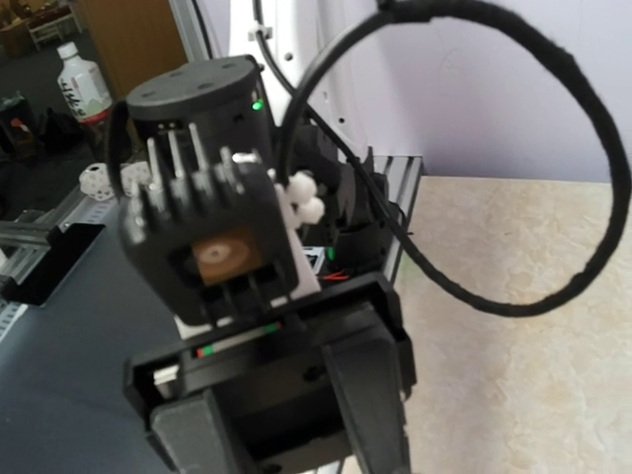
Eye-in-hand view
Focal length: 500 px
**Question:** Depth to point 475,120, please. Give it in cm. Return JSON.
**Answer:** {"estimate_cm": 65}

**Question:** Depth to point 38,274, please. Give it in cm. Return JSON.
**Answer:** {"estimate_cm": 67}

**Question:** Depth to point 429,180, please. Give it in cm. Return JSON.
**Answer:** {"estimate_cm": 67}

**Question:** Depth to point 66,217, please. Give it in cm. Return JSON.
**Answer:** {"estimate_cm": 77}

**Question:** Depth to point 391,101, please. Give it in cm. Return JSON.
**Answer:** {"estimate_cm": 68}

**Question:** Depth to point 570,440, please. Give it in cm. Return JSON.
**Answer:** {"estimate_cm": 37}

